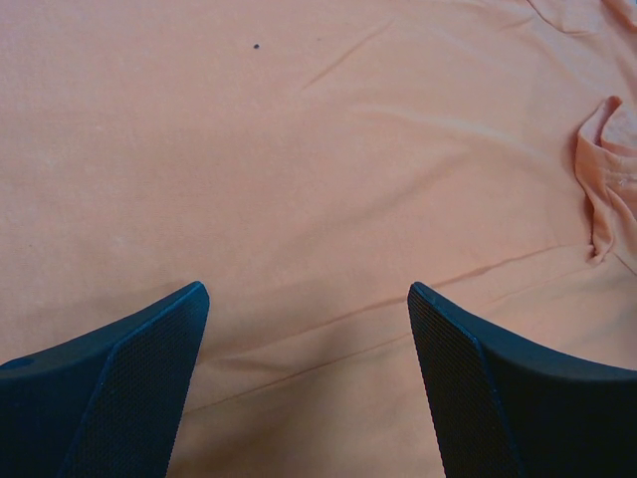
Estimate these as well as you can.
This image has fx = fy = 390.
how much further forward from the gripper tips to the orange cloth near (394, 143)
Approximately 4.0 in
Does the direction the gripper faces take it within 1.1 in of the orange cloth near (394, 143)? Return a boolean.
False
